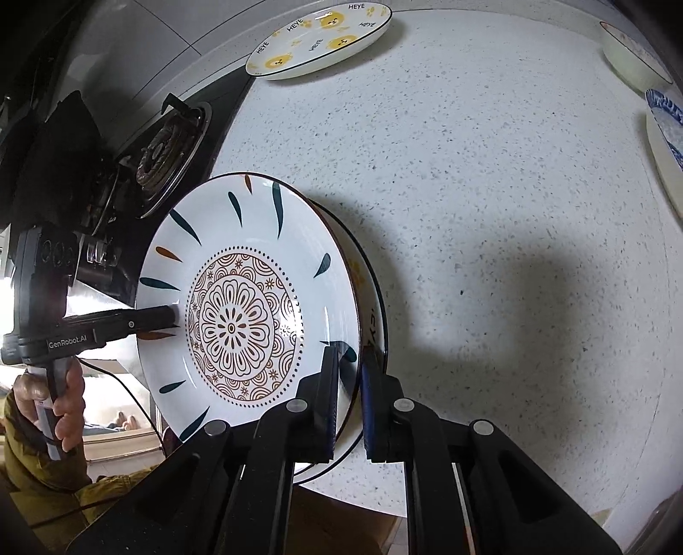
From the camera, how far is the spot at (168,285)?
177 millimeters
From the camera, how far is the spot at (275,198)?
138 millimeters
is the spot at (183,350) nearer to camera compared to the spot at (128,229)
Yes
